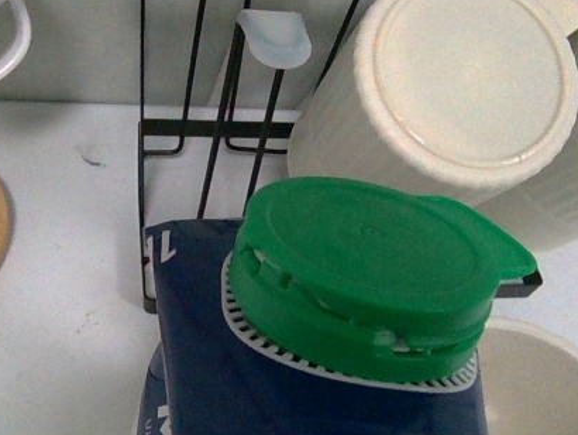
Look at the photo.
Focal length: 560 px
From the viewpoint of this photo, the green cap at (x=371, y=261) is 7.8 centimetres away.
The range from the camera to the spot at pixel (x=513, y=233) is 26.3 centimetres.
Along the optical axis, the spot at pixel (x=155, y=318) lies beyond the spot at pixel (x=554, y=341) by 6.2 centimetres.
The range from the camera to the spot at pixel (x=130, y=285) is 28.2 centimetres.
